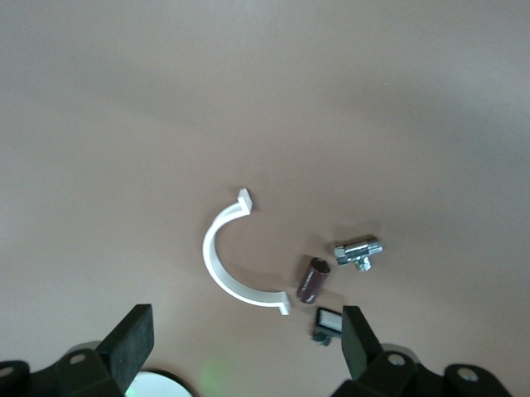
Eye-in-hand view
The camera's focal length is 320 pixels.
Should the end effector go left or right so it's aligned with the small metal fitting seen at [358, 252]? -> right
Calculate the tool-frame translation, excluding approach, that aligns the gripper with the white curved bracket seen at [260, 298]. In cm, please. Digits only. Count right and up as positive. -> (-0.1, -10.8)
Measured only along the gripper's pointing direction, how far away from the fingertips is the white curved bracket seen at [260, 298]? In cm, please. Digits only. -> 30.4
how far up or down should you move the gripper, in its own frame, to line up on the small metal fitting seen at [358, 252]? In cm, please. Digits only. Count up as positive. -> -2.5
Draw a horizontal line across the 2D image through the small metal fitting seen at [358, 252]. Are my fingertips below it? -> yes
